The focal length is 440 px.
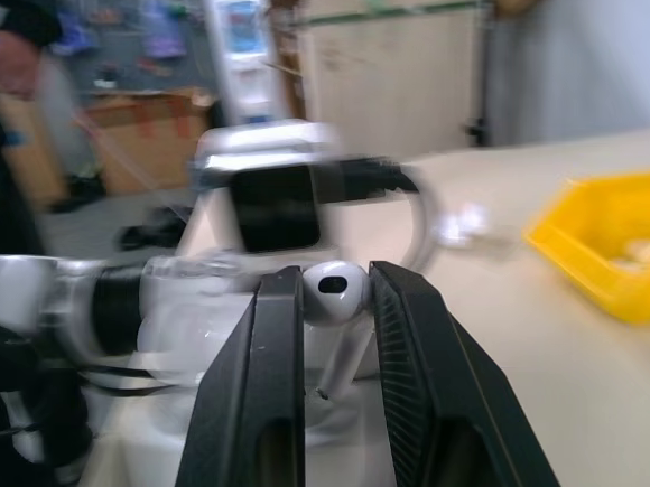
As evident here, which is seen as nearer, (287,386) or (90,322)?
(287,386)

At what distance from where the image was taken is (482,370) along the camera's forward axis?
2.59 inches

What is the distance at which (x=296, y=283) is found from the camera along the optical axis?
3.28 inches

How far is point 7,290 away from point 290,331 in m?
0.237

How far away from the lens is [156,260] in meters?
0.257

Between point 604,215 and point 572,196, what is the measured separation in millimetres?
41

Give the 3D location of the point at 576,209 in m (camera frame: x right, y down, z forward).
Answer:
(0.226, -0.030, 0.399)

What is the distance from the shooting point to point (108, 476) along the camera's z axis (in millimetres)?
251

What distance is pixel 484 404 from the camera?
0.202ft

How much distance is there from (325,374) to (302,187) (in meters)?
0.072

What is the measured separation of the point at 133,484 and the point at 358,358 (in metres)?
0.216

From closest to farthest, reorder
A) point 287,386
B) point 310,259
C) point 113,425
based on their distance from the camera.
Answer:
point 287,386
point 310,259
point 113,425

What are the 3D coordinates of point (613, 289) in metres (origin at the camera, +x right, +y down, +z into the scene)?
(0.208, 0.033, 0.320)

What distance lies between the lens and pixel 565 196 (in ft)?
1.295

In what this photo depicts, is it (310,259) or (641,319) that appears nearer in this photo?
(310,259)

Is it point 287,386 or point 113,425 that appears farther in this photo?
point 113,425

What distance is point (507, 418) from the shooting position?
6.1 centimetres

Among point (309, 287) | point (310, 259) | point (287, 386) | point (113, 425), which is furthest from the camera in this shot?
point (113, 425)

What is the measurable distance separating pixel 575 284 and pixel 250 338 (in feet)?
1.276

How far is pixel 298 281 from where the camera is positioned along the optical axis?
3.40 inches

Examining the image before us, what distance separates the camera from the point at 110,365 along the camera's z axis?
26.3 cm

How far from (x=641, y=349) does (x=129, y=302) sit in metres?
0.339

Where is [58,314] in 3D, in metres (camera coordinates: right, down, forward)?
(-0.147, 0.039, 0.239)
